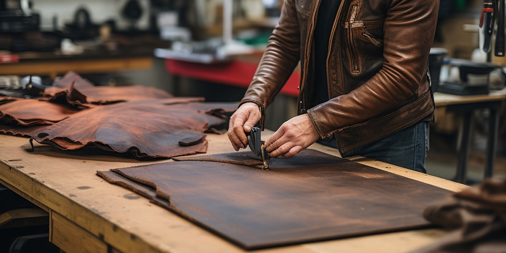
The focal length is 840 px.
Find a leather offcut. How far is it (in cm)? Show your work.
Location: (286, 197)
Endpoints: (98, 172), (442, 197)
Size in the image = √((442 − 98)² + (197 − 172)²) = 345 px
Actual size ≈ 96.9 cm
Depth = focal length × actual size ÷ size in the image = 840 × 96.9 ÷ 345 = 235.9 cm
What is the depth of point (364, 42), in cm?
280.4
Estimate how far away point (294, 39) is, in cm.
311.3
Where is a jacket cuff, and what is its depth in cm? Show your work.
Location: (318, 123)
Endpoints: (309, 109), (327, 136)
Size in the image = √((327 − 309)² + (136 − 109)²) = 32 px
Actual size ≈ 10.7 cm
Depth = focal length × actual size ÷ size in the image = 840 × 10.7 ÷ 32 = 280.9 cm
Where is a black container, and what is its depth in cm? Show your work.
Location: (435, 65)
Endpoints: (432, 91), (438, 48)
Size in the image = √((438 − 432)² + (91 − 48)²) = 43 px
Actual size ≈ 21.8 cm
Depth = focal length × actual size ÷ size in the image = 840 × 21.8 ÷ 43 = 425.9 cm
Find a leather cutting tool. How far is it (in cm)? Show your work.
Location: (258, 146)
Endpoints: (251, 127), (267, 169)
Size in the image = √((267 − 251)² + (169 − 127)²) = 45 px
Actual size ≈ 14.5 cm
Depth = focal length × actual size ÷ size in the image = 840 × 14.5 ÷ 45 = 270.7 cm
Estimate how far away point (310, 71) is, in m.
2.937
